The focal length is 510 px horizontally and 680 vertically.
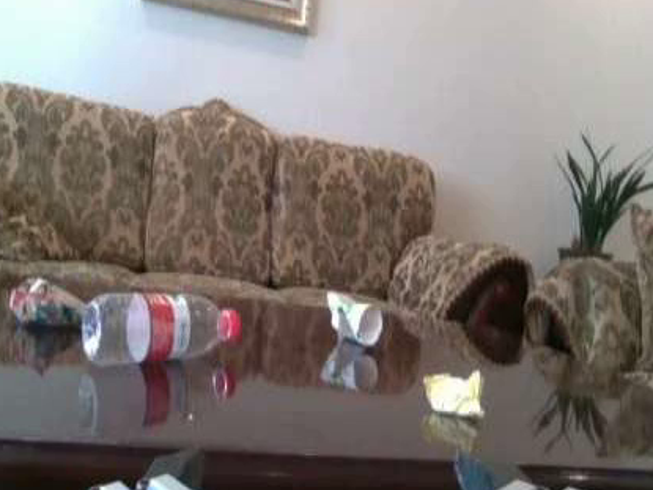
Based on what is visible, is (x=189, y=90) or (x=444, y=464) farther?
(x=189, y=90)

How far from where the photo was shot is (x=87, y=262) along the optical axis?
6.331 ft

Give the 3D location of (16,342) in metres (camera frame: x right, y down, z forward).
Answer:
(-0.395, 0.093, 0.625)

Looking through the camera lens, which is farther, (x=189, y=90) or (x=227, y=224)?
(x=189, y=90)

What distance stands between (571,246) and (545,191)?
305 mm

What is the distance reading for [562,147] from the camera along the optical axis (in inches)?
117.61

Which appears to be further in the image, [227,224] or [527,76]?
[527,76]

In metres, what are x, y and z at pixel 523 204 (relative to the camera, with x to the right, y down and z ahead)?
(1.097, -0.168, 2.940)

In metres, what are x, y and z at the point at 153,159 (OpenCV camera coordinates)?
(-0.759, -0.279, 2.230)

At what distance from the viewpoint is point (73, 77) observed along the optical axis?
2.392 meters

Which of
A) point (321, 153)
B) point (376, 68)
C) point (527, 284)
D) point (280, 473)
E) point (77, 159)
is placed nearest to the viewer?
point (280, 473)

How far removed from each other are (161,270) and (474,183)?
1.708m

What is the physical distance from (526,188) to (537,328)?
130.5cm

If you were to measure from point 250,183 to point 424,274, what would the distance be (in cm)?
82.0

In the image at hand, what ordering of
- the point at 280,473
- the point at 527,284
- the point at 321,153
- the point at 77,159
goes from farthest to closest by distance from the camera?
the point at 321,153 → the point at 77,159 → the point at 527,284 → the point at 280,473

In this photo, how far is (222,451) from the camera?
0.447 meters

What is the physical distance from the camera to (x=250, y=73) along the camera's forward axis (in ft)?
8.498

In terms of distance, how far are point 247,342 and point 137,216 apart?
1537 mm

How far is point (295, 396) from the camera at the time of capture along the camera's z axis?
0.601m

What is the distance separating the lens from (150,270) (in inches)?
83.54

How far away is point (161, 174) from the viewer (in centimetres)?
222.3

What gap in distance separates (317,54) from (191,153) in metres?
0.802

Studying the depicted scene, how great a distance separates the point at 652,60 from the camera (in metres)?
3.089
